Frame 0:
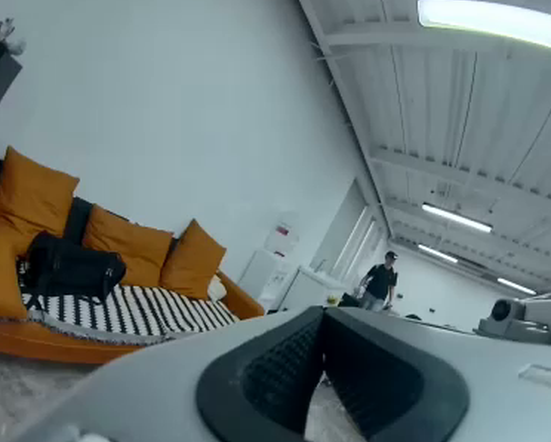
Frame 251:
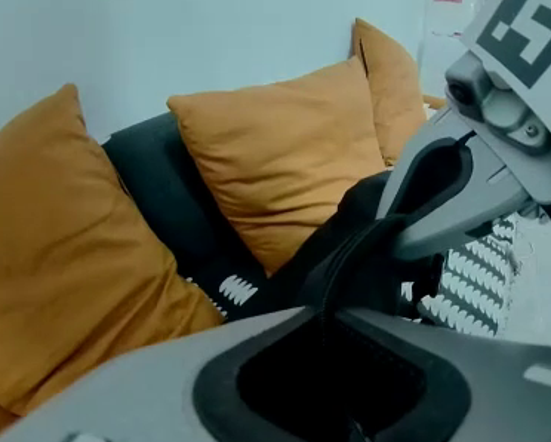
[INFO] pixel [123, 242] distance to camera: 0.29 metres
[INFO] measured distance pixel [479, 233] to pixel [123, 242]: 0.37 metres
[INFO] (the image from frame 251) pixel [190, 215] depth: 0.43 metres
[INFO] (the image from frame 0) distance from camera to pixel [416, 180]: 3.18 metres
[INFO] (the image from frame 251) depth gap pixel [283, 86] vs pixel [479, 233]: 0.27 metres
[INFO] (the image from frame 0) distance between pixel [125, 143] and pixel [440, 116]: 2.76 metres
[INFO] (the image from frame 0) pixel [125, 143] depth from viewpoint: 1.21 metres
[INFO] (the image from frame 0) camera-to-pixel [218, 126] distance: 1.58 metres
